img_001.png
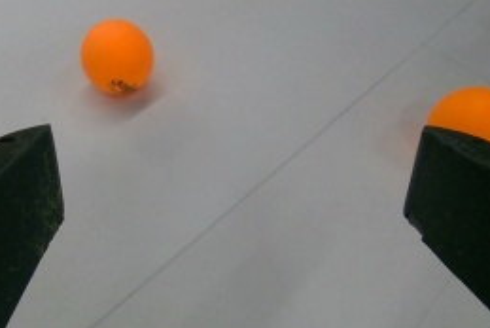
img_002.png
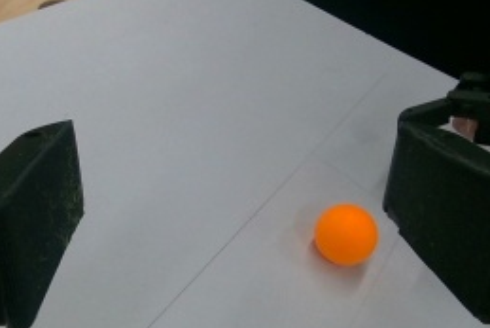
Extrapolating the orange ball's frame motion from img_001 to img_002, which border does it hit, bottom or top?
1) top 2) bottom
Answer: 2
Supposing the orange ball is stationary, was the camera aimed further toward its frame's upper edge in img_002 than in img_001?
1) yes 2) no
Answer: 1
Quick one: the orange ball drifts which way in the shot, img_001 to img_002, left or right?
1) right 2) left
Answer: 1
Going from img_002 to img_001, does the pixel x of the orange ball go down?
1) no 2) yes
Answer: 2
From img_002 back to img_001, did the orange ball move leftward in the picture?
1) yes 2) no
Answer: 1
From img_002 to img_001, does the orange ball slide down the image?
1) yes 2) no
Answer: 2
